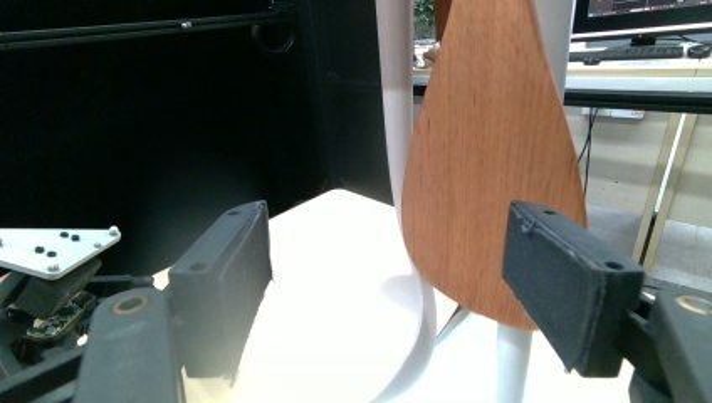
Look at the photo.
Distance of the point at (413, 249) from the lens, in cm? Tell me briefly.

Maybe 16.9 cm.

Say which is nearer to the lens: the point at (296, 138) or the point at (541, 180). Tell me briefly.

It looks like the point at (541, 180) is nearer.

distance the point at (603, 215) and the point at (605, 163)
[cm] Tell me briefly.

About 21.1 cm apart.

